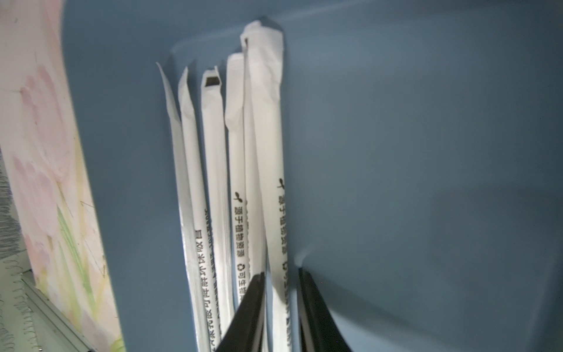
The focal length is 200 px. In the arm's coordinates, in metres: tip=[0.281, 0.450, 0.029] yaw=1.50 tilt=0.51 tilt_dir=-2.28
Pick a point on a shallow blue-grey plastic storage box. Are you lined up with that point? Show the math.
Shallow blue-grey plastic storage box: pixel (423, 88)
Spot straight below the gripper: (279, 286)
Error right in the image ~ 0.050 m
Error up in the image ~ 0.081 m
Image right, in the arm's axes = (cos(yaw), sin(yaw)) = (cos(1.50), sin(1.50)) = (0.071, 0.997)
Image up, in the arm's axes = (-sin(yaw), cos(yaw)) = (-0.997, 0.071)
Move = error right * image right + error up * image up = 0.050 * (0.071, 0.997) + 0.081 * (-0.997, 0.071) = (-0.077, 0.056) m
Target = tip + move = (0.281, 0.450) + (-0.077, 0.056) = (0.204, 0.506) m
Length of the move = sqrt((-0.077)**2 + 0.056**2) = 0.095 m
Lined up (within 0.02 m)? 0.095 >= 0.02, so no
